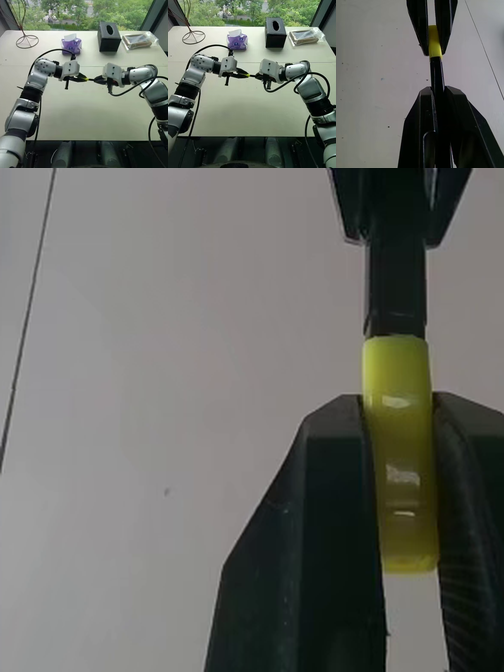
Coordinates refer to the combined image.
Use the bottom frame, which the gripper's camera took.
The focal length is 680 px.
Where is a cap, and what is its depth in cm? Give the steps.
Position in the image: (401, 450)
Opposite edges: (393, 336), (405, 574)
Size in pixels = √((405 − 393)² + (574 − 336)²) = 238 px
Actual size ≈ 3.4 cm
Depth = focal length × actual size ÷ size in pixels = 680 × 3.4 ÷ 238 = 9.7 cm
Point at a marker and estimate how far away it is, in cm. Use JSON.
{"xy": [395, 276], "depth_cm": 10.4}
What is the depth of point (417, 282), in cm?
10.4
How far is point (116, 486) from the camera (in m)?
0.232
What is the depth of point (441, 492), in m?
0.087
